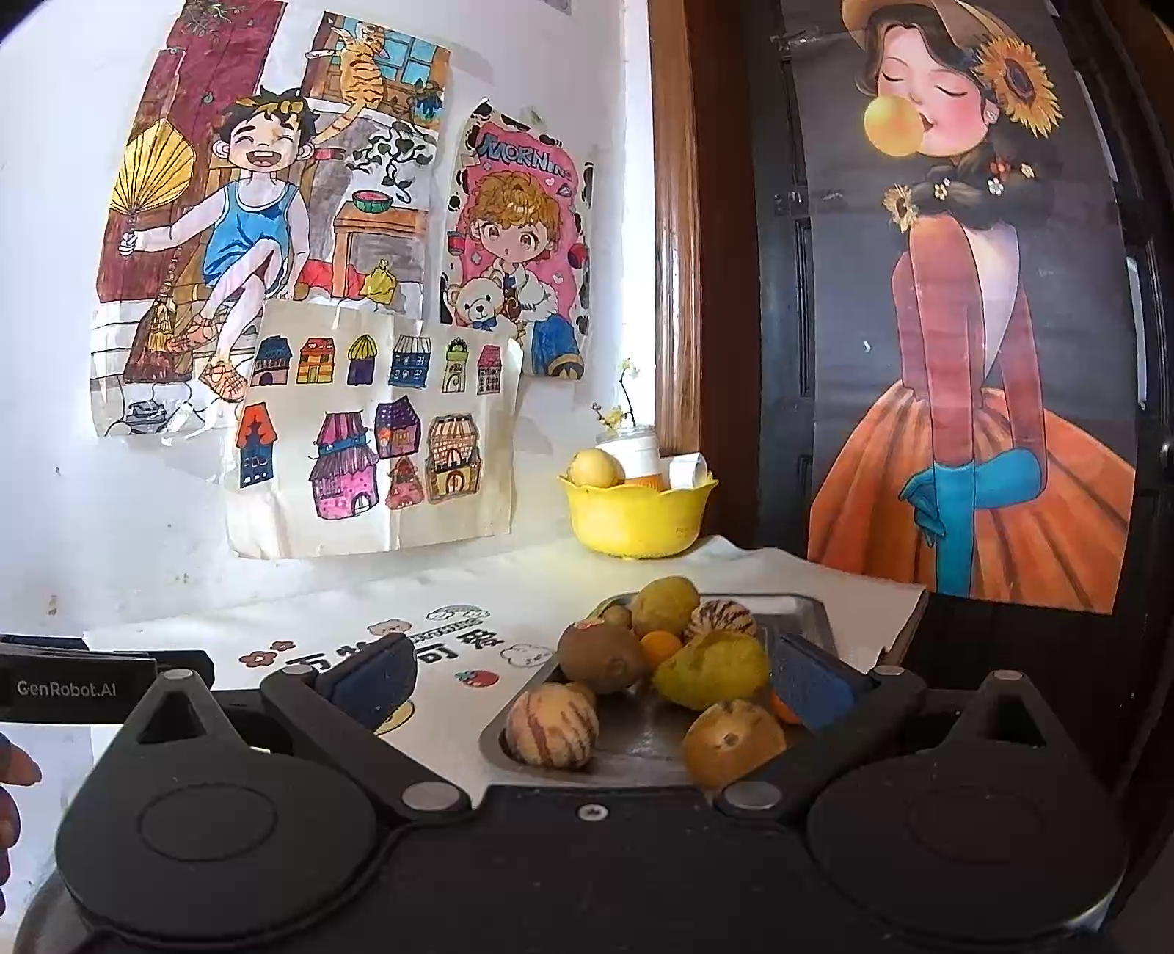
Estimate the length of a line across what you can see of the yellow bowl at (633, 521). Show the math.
Actual size ≈ 16.5 cm
Edges: (571, 517), (701, 517)
Size in the image = 701 − 571 = 130 px
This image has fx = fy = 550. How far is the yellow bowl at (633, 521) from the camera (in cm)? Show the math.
Distance = focal length × actual size / size in the image = 550 × 16.5 / 130 = 69.8 cm
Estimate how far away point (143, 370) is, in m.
0.362
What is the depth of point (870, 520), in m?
0.850
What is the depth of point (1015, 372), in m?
0.665
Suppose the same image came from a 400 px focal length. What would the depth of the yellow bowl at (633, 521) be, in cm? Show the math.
Distance = focal length × actual size / size in the image = 400 × 16.5 / 130 = 50.8 cm
